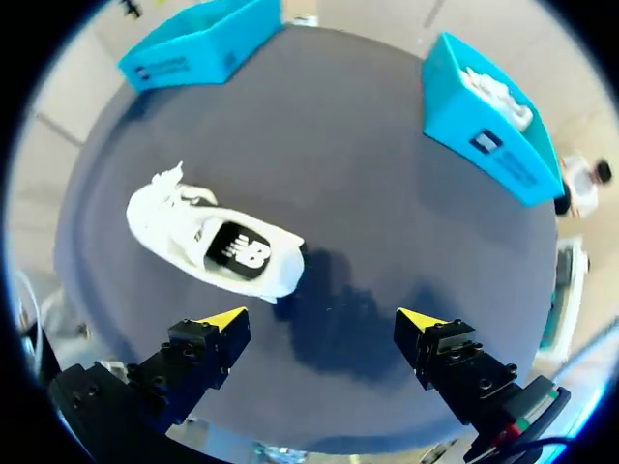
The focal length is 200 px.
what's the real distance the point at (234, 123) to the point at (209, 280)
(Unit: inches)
approx. 10.4in
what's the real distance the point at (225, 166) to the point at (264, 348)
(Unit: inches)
approx. 10.8in
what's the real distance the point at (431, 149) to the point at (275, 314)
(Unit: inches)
approx. 14.9in
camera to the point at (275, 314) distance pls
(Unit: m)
approx. 0.255m
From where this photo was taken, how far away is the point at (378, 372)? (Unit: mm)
approx. 256mm
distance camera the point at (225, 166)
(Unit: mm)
approx. 273mm
